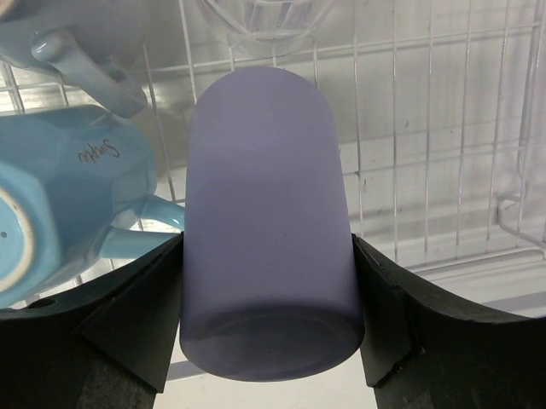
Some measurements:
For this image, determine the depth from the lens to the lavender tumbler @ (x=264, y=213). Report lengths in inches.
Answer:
4.4 in
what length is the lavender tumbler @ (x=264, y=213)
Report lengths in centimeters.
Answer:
13.4 cm
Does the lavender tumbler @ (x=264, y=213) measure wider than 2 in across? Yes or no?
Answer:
yes
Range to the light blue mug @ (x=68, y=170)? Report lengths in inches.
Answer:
4.9 in
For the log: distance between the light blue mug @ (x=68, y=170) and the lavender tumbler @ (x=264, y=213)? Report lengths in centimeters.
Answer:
7.7 cm
